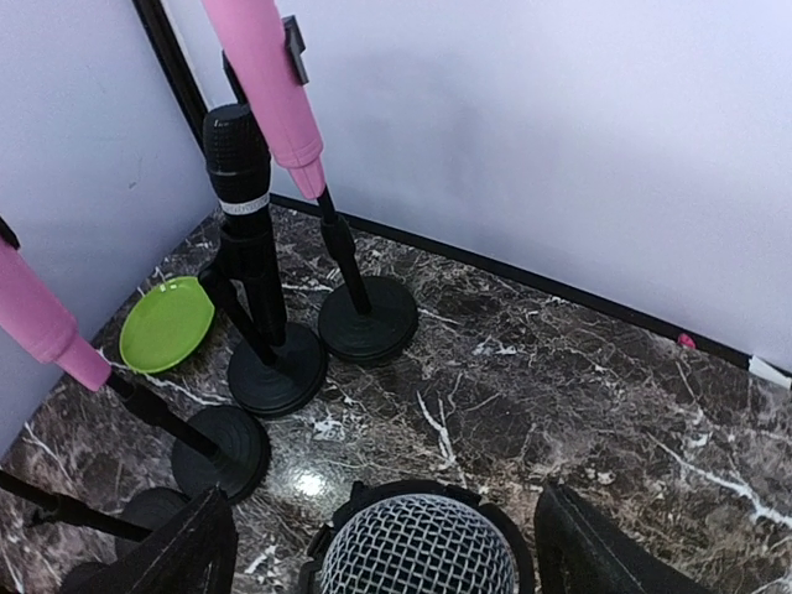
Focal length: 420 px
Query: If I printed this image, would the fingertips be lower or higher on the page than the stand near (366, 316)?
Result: lower
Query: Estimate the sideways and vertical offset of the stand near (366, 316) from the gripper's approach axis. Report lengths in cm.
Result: left: 2.0 cm and down: 12.1 cm
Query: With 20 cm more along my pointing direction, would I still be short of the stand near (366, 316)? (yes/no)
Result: yes
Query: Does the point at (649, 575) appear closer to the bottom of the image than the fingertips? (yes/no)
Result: yes
